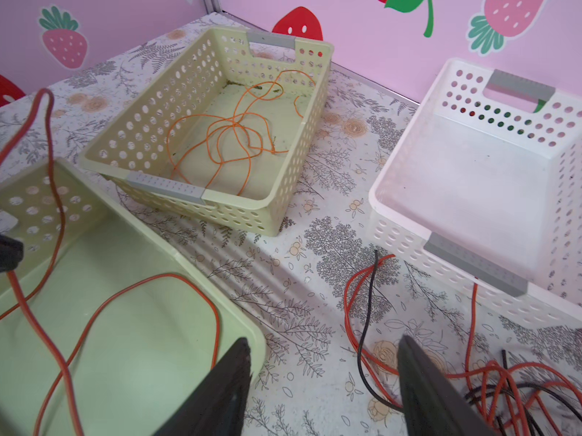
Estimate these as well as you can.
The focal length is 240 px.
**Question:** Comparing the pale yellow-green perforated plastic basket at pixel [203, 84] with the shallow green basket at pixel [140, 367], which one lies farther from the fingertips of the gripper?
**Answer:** The pale yellow-green perforated plastic basket.

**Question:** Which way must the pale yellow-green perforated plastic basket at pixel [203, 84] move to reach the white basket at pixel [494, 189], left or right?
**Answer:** Right.

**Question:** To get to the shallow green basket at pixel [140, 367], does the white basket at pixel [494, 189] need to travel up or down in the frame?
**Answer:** Down.

